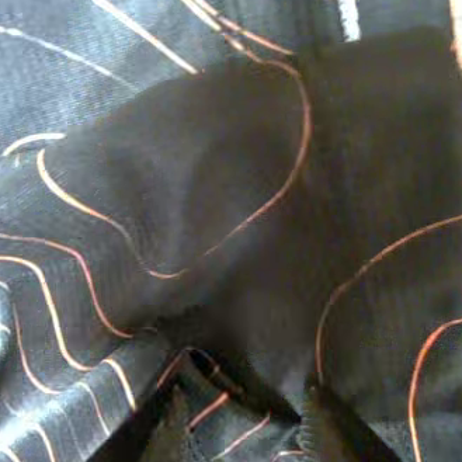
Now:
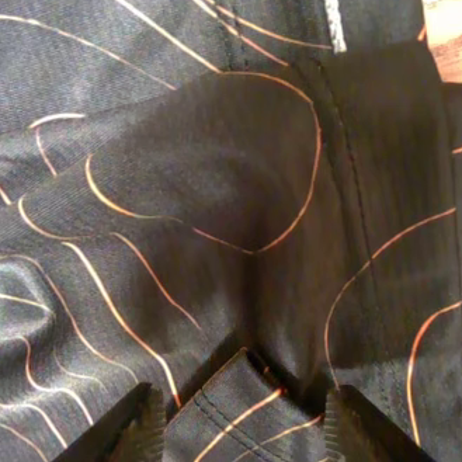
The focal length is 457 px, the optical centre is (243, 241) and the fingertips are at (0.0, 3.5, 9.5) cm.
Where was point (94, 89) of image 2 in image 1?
[81, 107]
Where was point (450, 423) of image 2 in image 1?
[458, 450]
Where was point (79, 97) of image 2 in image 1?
[64, 116]
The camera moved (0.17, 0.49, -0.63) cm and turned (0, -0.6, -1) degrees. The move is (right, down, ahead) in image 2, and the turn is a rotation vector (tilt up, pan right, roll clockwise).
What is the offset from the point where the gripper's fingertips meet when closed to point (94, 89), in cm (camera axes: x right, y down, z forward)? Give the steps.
Same point in image 1: (81, 107)
Lens distortion: small
Without the rotation = (81, 107) rotated by (0, 0.6, 1) degrees = (89, 105)
Disparity in y = 105 - 89 = 16 px
Pixels from centre = 105 - 241 = -136 px
Depth = (focal length * move down - pixels from centre * move ahead) / disparity = (457 * 0.49 - (-136) * (-0.63)) / 16 = (223.93 - 85.68) / 16 = 138.25 / 16 = 8.6 cm
Right of the camera = (x - centre x) * depth / focal length = (94 - 243) * 8.6 / 457 = -2.8 cm
Down from the camera = (y - centre y) * depth / focal length = (89 - 241) * 8.6 / 457 = -2.9 cm
Offset = (right, down, depth) - fingertips = (-2.8, -2.9, 8.6) - (0.0, 3.5, 9.5) = (-2.8, -6.4, -0.9) cm
Between the fingers? no
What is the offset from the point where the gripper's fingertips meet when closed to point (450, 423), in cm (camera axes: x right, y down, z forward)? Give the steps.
Same point in image 1: (458, 450)
Lens distortion: small
Without the rotation = (458, 450) rotated by (0, 0.6, 1) degrees = (460, 455)
Disparity in y = 455 - 423 = 32 px
Pixels from centre = 455 - 241 = 214 px
Depth = (focal length * move down - pixels from centre * move ahead) / disparity = (457 * 0.49 - 214 * (-0.63)) / 32 = (223.93 - (-134.82)) / 32 = 358.75 / 32 = 11.2 cm
Right of the camera = (x - centre x) * depth / focal length = (450 - 243) * 11.2 / 457 = 5.1 cm
Down from the camera = (y - centre y) * depth / focal length = (423 - 241) * 11.2 / 457 = 4.5 cm
Offset = (right, down, depth) - fingertips = (5.1, 4.5, 11.2) - (0.0, 3.5, 9.5) = (5.1, 1.0, 1.7) cm
Between the fingers? no
